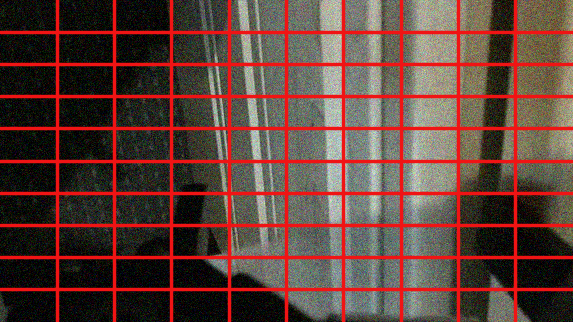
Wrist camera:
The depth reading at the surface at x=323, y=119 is 240 mm.
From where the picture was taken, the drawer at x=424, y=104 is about 166 mm away.
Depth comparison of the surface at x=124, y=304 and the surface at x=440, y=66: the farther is the surface at x=440, y=66.
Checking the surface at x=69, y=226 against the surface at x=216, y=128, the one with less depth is the surface at x=216, y=128.
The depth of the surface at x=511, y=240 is 148 mm.
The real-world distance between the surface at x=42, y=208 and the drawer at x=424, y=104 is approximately 815 mm.
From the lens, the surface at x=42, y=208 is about 834 mm away.
